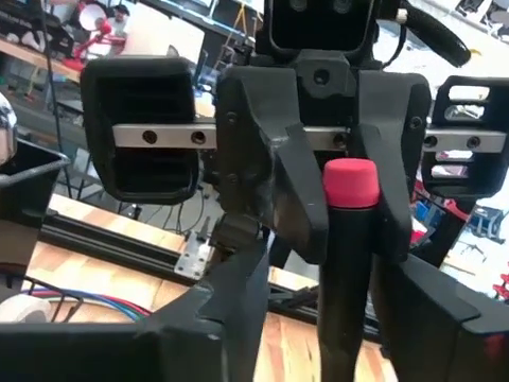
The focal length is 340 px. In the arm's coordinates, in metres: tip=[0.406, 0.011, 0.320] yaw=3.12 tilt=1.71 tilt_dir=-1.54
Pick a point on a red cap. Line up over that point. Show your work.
Red cap: pixel (350, 183)
Spot straight below the gripper: (323, 254)
Error right in the picture ≈ -0.005 m (as if seen from straight overhead; perspective puts the point's pixel right of the landing spot)
Error up in the picture ≈ -0.021 m (as if seen from straight overhead; perspective puts the point's pixel above the landing spot)
Picture right, in the arm's axes = (cos(yaw), sin(yaw)) = (cos(3.12), sin(3.12)) = (-1.000, 0.022)
Picture up, in the arm's axes = (-sin(yaw), cos(yaw)) = (-0.022, -1.000)
Move = error right × picture right + error up × picture up = -0.005 × (-1.000, 0.022) + (-0.021) × (-0.022, -1.000) = (0.005, 0.021) m
Target = tip + move = (0.406, 0.011) + (0.005, 0.021) = (0.411, 0.032) m
Length of the move = √(0.005² + 0.021²) = 0.022 m
Lined up to begin with (within 0.02 m)? 0.022 ≥ 0.02, so no
